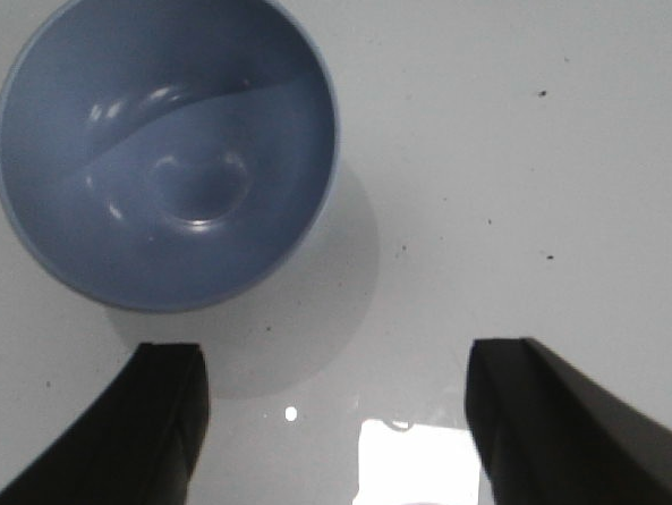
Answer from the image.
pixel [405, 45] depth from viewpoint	28.5 cm
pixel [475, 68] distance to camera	28.5 cm
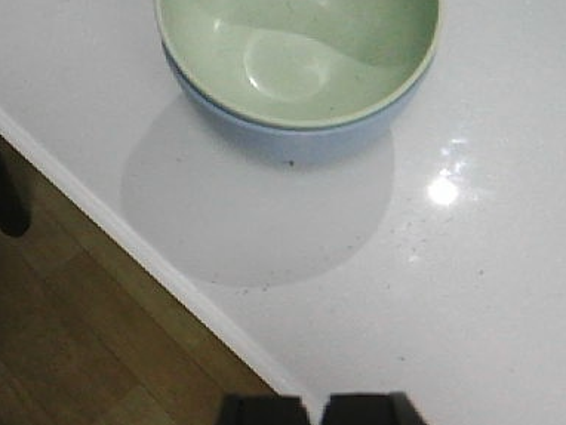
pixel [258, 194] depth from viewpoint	38.0 cm
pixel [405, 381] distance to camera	32.9 cm
